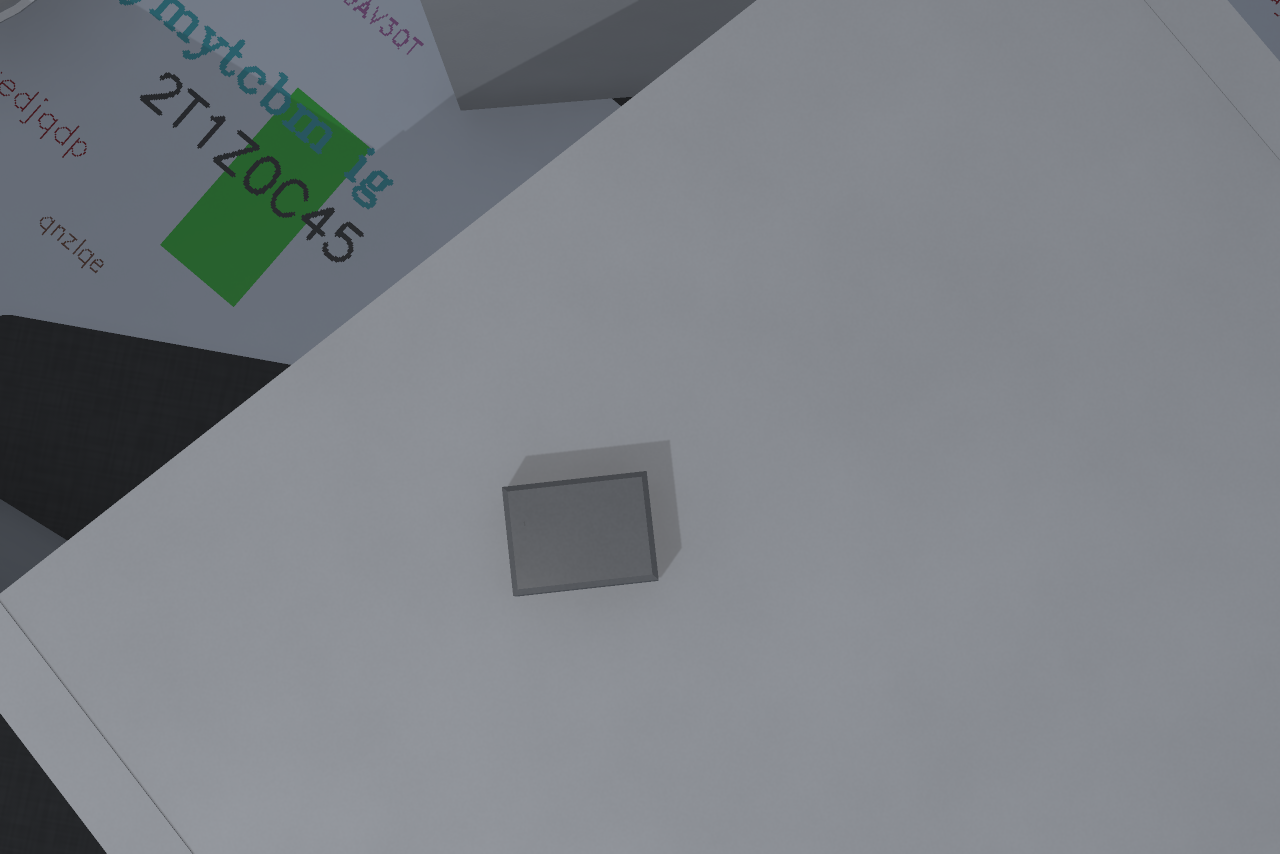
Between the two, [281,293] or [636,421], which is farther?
[281,293]

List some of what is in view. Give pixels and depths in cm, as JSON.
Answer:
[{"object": "block", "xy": [580, 533], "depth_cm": 49.0}]

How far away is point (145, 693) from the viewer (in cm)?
49.9

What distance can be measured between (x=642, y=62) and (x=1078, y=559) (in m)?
0.298

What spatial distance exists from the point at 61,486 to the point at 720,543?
0.349 meters

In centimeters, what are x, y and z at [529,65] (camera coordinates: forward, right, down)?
(72.5, -3.8, -12.3)

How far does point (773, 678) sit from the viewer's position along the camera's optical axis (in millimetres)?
499

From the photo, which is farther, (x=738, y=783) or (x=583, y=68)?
(x=583, y=68)

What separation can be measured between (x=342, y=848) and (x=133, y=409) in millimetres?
314

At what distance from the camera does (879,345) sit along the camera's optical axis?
0.506m

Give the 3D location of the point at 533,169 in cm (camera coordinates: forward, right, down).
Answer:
(77.8, -3.9, -9.4)

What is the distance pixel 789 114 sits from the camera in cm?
51.2

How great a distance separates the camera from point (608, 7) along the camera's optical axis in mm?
666

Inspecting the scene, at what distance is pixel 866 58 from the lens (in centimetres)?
51.3

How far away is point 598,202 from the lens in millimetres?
510

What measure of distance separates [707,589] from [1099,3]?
0.170 m

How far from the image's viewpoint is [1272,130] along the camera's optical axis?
511 millimetres
